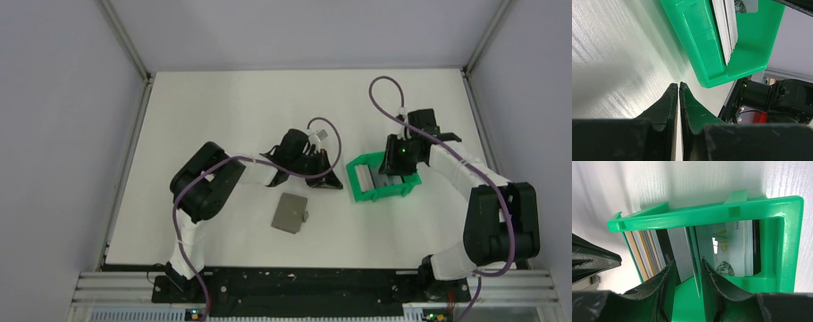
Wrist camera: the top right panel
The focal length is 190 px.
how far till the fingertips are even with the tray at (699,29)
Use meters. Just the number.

0.026

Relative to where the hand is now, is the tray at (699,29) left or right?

right

